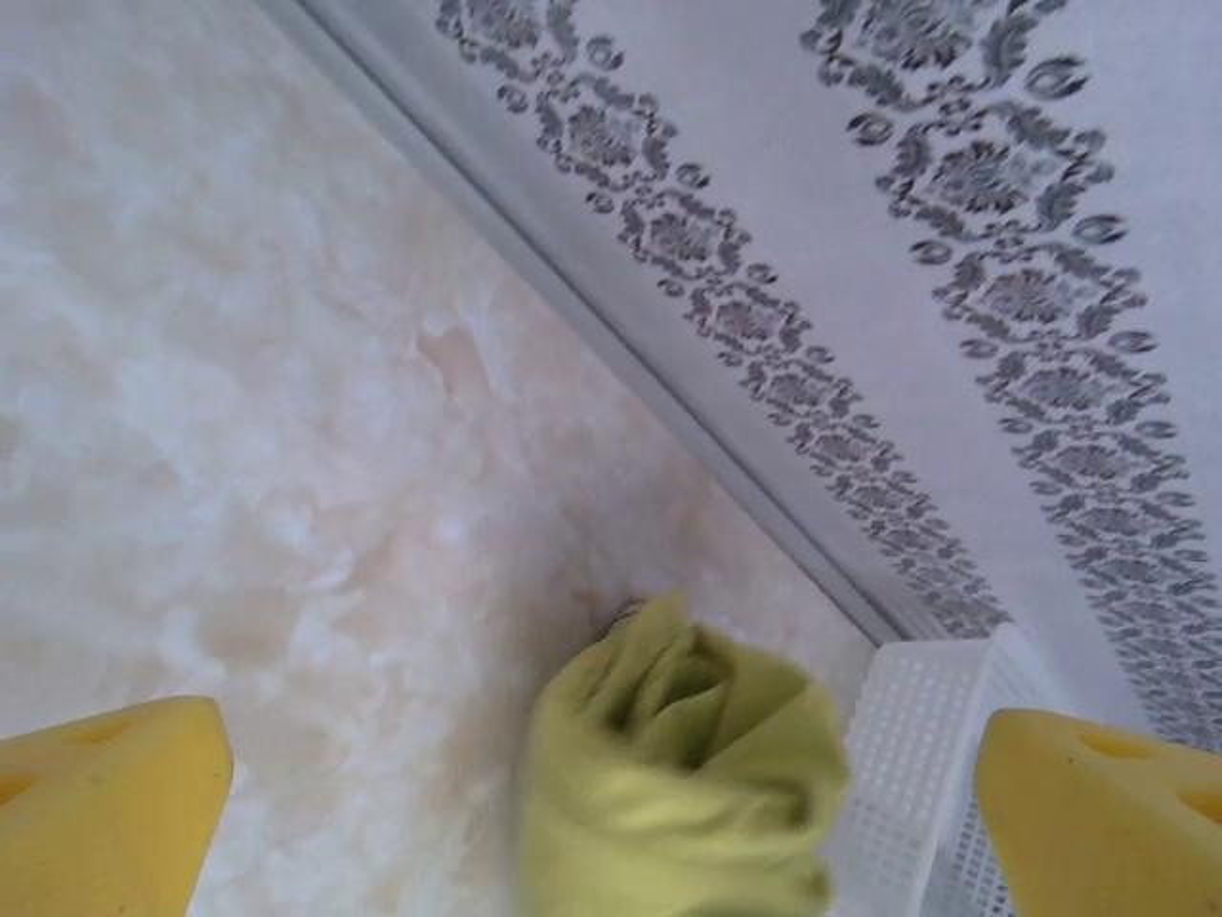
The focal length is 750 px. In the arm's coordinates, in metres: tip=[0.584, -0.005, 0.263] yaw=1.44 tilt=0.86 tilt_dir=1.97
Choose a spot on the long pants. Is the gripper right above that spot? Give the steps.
Long pants: pixel (678, 784)
Going straight down, the gripper lands at: (128, 529)
Offset right in the image ≈ 0.162 m
Offset up in the image ≈ -0.106 m
Image right, in the arm's axes = (cos(yaw), sin(yaw)) = (cos(1.44), sin(1.44)) = (0.130, 0.991)
Image up, in the arm's axes = (-sin(yaw), cos(yaw)) = (-0.991, 0.130)
Move = offset right × image right + offset up × image up = 0.162 × (0.130, 0.991) + (-0.106) × (-0.991, 0.130) = (0.126, 0.147) m
Target = tip + move = (0.584, -0.005) + (0.126, 0.147) = (0.710, 0.142) m
Distance to move = √(0.126² + 0.147²) = 0.194 m
Lined up (within 0.02 m)? 0.194 ≥ 0.02, so no
